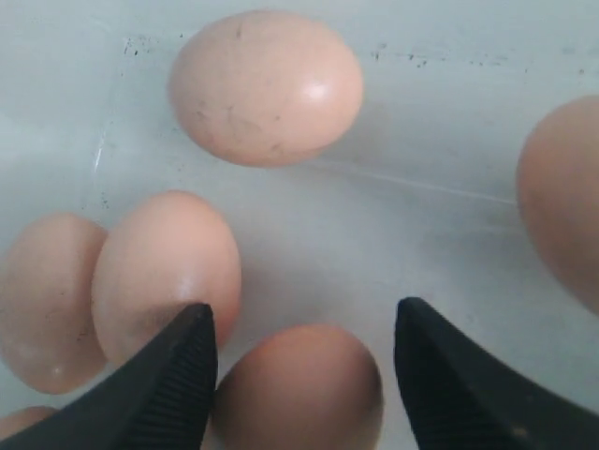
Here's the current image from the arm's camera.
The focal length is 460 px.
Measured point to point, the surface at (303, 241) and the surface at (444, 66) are 7 centimeters apart.
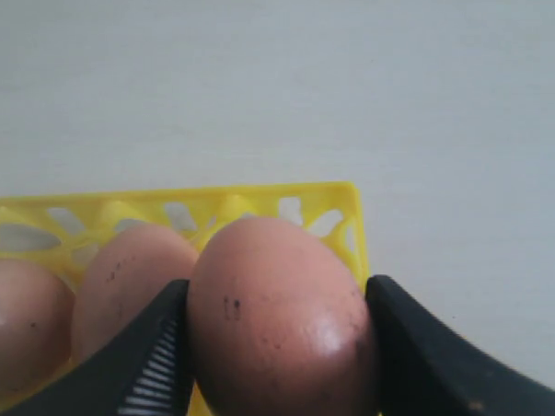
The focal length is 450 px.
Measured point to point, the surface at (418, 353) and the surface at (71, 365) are 11 centimeters apart.
